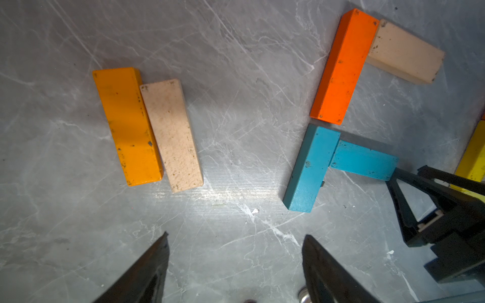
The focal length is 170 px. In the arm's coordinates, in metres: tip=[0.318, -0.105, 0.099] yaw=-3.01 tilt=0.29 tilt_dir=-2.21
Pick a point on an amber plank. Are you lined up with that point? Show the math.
Amber plank: pixel (126, 125)
Spot straight below the gripper: (220, 178)
Gap right in the picture ≈ -0.073 m
Gap up in the picture ≈ 0.055 m
Picture right, in the arm's axes = (cos(yaw), sin(yaw)) = (cos(-3.01), sin(-3.01)) = (-0.991, -0.131)
Picture up, in the arm's axes = (-sin(yaw), cos(yaw)) = (0.131, -0.991)
Move = gap right · picture right + gap up · picture up = -0.073 · (-0.991, -0.131) + 0.055 · (0.131, -0.991) = (0.080, -0.045) m
Goal = tip + move = (0.318, -0.105) + (0.080, -0.045) = (0.398, -0.150) m
Distance to move = √(0.080² + (-0.045)²) = 0.092 m
Lined up (within 0.02 m)? 0.092 ≥ 0.02, so no
